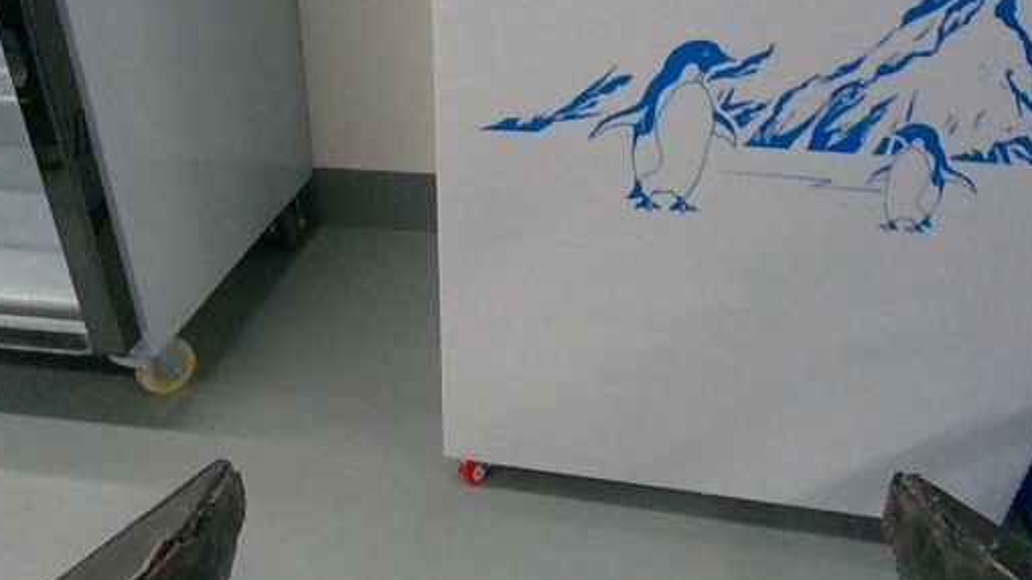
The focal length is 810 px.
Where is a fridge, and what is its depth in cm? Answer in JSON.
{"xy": [789, 122], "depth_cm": 54.1}
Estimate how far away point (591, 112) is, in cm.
56.7
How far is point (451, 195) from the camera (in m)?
0.607
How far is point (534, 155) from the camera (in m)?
0.589
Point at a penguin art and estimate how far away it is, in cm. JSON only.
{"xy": [921, 173], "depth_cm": 53.1}
